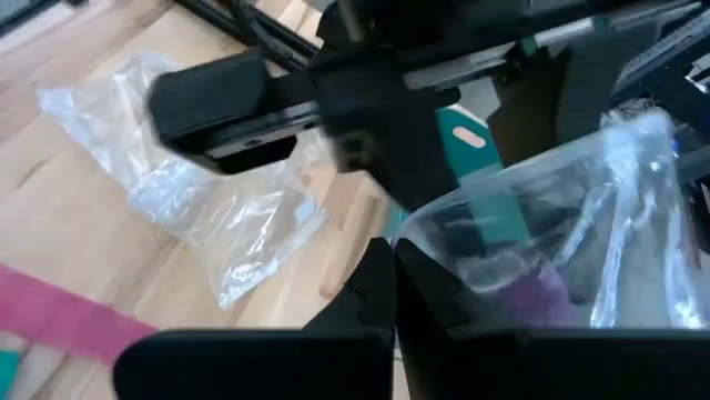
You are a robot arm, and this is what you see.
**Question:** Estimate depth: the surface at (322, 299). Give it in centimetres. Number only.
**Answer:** 48.2

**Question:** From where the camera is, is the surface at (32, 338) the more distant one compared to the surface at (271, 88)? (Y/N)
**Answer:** Y.

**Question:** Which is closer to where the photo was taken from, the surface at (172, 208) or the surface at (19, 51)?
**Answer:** surface at (172, 208)

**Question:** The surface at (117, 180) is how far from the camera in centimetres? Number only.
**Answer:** 40.6

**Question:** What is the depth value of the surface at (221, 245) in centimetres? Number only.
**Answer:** 41.0

